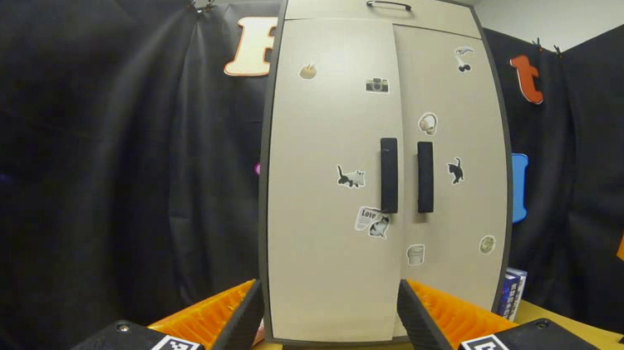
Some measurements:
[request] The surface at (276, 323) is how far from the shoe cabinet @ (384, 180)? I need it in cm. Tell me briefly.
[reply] approx 37.9 cm
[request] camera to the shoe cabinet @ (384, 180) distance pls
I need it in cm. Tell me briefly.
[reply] 44.5 cm.
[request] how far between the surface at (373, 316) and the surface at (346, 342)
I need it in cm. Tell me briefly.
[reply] approx 8.9 cm
